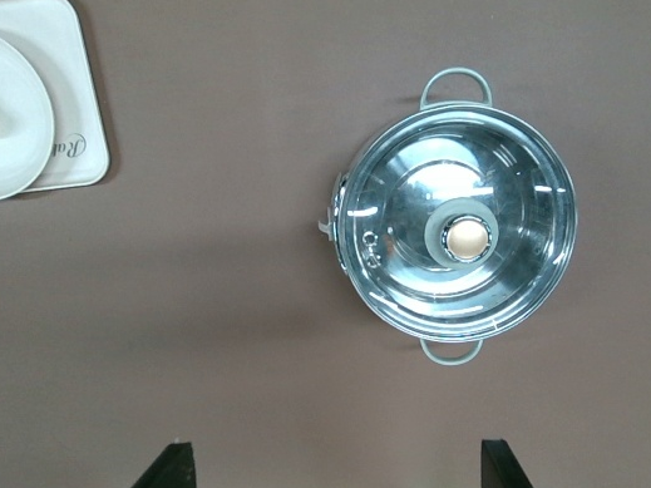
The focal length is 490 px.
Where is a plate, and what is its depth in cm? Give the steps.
Location: (6, 161)
Opposite edges: (10, 45), (10, 195)
Size in the image = 195 - 45 = 150 px
True size ≈ 17.5 cm
Depth = focal length · true size / size in the image = 490 · 17.5 / 150 = 57.2 cm
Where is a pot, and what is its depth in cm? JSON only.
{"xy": [449, 226], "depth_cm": 44.4}
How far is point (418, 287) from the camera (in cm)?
57.7
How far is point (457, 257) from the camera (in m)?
0.447
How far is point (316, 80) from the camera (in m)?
0.580
